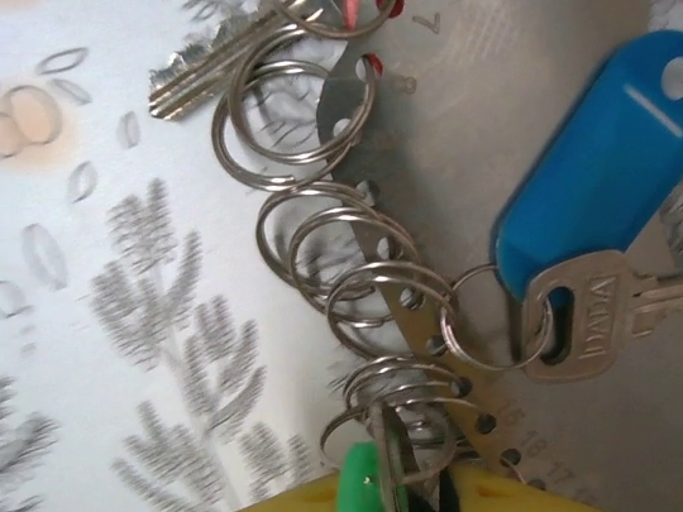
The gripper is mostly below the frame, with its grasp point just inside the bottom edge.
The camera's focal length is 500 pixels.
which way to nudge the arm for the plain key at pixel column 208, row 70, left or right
Measured against the claw, the plain key at pixel column 208, row 70 lies left.

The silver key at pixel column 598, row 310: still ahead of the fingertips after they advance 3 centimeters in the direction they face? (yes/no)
No.

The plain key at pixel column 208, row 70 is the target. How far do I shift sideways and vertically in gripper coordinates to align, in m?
To center the plain key at pixel column 208, row 70 on the tool axis, the gripper moves 0.032 meters to the left and 0.072 meters up.

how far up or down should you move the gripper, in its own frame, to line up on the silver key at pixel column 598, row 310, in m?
The up/down offset of the silver key at pixel column 598, row 310 from the tool axis, in the end effector's frame, is 0.032 meters up.

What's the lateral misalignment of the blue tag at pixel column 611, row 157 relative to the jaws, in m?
The left/right displacement of the blue tag at pixel column 611, row 157 relative to the tool tip is 0.034 meters to the right.

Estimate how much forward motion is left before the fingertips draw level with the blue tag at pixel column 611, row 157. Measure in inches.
Only counting the approach direction, the blue tag at pixel column 611, row 157 is forward of the fingertip plane by 0.6 inches.

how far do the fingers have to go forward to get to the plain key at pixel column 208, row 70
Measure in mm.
Ignoring sideways offset, the plain key at pixel column 208, row 70 is ahead of the fingertips along the gripper's axis by 18 millimeters.

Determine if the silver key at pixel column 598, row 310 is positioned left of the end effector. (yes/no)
No.

